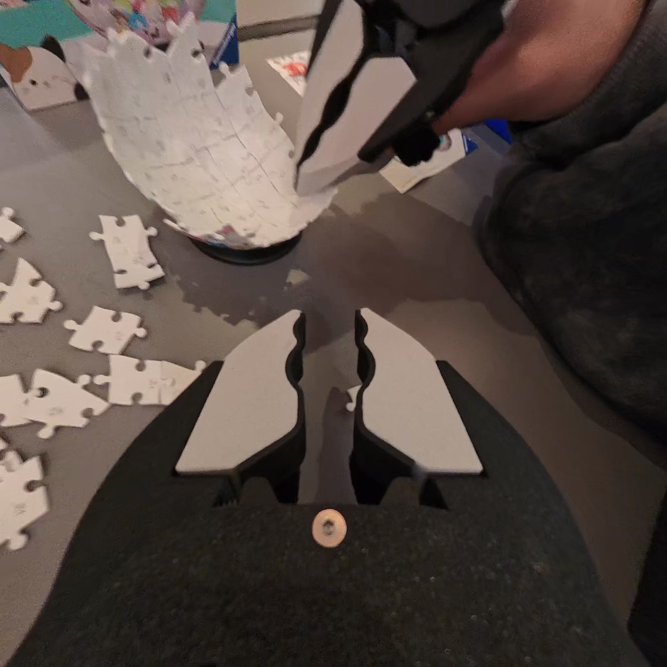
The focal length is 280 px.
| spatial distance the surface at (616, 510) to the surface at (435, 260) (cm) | 23.4 |
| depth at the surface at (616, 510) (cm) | 20.7 |
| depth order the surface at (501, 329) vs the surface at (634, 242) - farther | surface at (501, 329) |
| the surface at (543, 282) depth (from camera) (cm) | 23.8 |
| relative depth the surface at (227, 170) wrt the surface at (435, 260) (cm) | -6.1 |
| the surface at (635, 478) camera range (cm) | 22.1 |
